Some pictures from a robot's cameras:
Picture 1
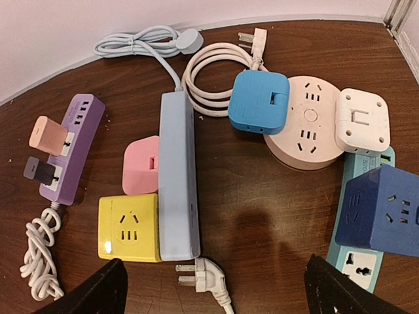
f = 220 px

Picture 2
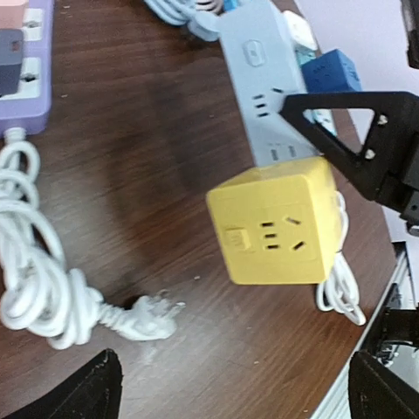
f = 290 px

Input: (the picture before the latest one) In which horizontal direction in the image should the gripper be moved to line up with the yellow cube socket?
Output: left
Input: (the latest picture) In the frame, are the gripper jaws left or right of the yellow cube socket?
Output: left
